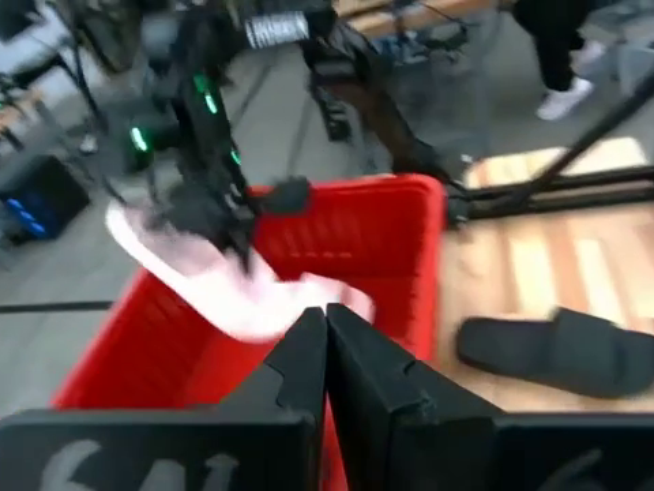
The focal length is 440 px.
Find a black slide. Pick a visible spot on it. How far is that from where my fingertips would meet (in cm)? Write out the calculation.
Where the fingertips would meet: pixel (328, 327), depth ~ 11.0 cm
Black slide: pixel (571, 353), depth ~ 52.9 cm
Forward = object depth - fingertip depth = 52.9 - 11.0 = 41.9 cm
Right of the fingertips ~ 33.3 cm
Down from the fingertips ~ 10.6 cm
Straight-line distance = sqrt(forward**2 + right**2 + down**2) = sqrt(41.9**2 + 33.3**2 + 10.6**2) = 54.6 cm
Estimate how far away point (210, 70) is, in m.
0.421
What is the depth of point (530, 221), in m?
0.777
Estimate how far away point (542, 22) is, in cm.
215.7
